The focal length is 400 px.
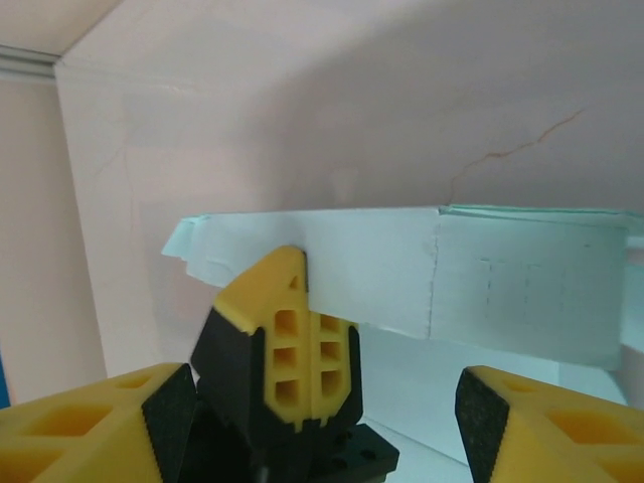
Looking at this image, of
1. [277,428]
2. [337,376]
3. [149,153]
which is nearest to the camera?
[277,428]

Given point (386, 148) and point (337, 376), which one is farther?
point (386, 148)

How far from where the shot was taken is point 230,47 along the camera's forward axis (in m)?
0.338

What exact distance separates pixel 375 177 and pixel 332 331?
0.449 ft

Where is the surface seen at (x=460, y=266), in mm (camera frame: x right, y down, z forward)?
(44, 8, 124)

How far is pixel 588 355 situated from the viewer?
0.343 ft

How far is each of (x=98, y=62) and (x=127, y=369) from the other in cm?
44.8

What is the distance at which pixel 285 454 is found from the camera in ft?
0.443

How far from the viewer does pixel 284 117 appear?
31.1 cm

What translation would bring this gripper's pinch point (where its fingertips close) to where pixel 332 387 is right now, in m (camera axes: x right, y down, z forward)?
(0.004, 0.024, 0.061)

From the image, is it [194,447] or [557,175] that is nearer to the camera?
[194,447]

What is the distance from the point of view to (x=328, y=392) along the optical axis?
0.501 feet

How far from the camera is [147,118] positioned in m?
0.450

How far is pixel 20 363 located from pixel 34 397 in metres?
0.064

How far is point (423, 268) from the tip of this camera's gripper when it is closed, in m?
0.056

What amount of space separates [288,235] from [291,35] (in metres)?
0.192

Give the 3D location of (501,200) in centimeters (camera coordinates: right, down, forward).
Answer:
(9.9, -2.2, 21.5)

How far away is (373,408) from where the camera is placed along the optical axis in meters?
0.297

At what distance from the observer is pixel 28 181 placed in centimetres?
63.4

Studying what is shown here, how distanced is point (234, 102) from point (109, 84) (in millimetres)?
260

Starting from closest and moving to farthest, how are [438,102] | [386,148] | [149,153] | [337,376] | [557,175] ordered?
[337,376] < [557,175] < [438,102] < [386,148] < [149,153]

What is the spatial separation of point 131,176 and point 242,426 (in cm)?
45.2

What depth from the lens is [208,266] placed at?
245 mm

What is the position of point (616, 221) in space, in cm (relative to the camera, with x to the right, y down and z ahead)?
(7.6, -0.5, 10.0)

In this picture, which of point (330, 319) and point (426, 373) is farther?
point (426, 373)

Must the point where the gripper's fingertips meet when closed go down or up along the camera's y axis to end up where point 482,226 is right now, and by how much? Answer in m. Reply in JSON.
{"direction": "up", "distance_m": 0.038}

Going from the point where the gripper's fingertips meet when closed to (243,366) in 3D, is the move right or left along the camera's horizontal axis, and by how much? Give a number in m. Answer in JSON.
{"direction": "left", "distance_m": 0.028}
